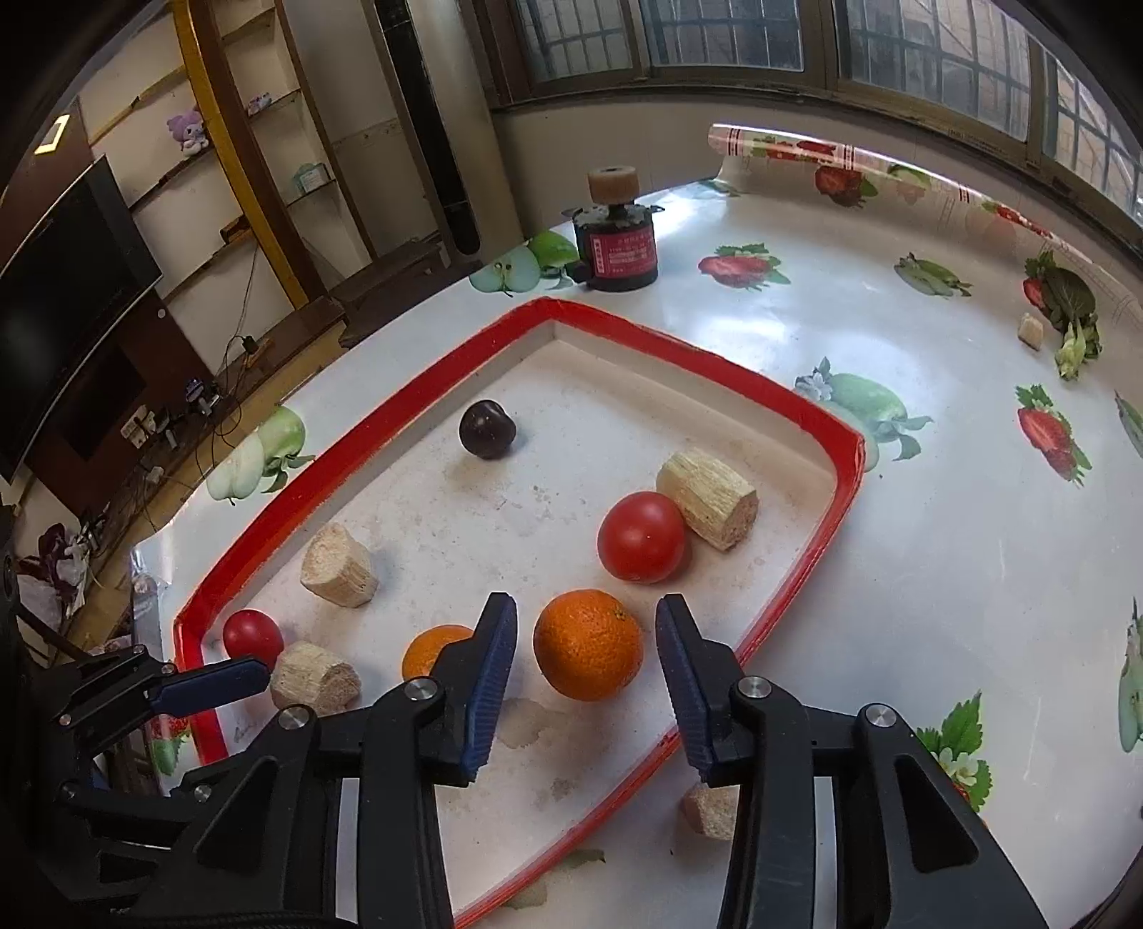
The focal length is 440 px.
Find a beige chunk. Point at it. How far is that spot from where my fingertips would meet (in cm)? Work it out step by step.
Where the fingertips would meet: pixel (586, 613), depth: about 12.9 cm
Beige chunk: pixel (716, 501), depth: about 15.0 cm
Ahead = object depth - fingertip depth = 15.0 - 12.9 = 2.1 cm
Right of the fingertips: about 4.6 cm
Down from the fingertips: about -3.3 cm
Distance = sqrt(ahead^2 + right^2 + down^2) = sqrt(2.1^2 + 4.6^2 + (-3.3)^2) = 6.0 cm
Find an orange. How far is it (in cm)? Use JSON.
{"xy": [422, 653], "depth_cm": 13.2}
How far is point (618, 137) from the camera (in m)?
1.183
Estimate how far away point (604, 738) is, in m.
0.134
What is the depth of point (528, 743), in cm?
13.6
